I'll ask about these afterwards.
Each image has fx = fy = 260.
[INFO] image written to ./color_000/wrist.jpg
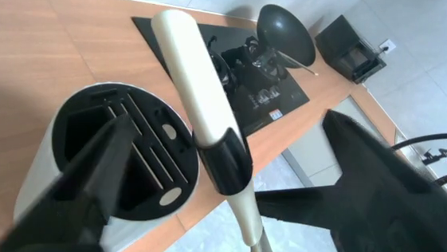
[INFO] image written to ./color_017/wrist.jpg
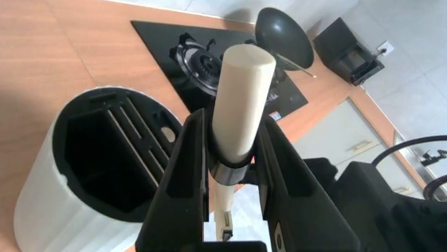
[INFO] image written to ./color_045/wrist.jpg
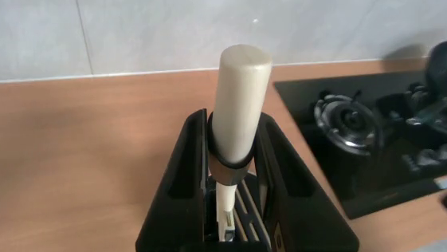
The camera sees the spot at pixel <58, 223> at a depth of 0.43m.
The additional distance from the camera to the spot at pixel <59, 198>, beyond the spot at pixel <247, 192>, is 0.11m.
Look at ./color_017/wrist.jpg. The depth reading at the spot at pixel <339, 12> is 1.70m.
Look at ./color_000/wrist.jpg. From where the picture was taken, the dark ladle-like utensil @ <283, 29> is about 1.04m away.
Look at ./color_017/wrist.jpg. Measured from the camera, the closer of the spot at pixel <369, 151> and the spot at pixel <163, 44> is the spot at pixel <163, 44>.
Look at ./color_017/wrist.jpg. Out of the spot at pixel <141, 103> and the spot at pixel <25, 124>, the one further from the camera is the spot at pixel <25, 124>.
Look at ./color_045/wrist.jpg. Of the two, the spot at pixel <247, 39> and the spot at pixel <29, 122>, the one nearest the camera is the spot at pixel <29, 122>.
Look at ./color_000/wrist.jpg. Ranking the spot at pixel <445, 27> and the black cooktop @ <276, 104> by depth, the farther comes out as the spot at pixel <445, 27>.
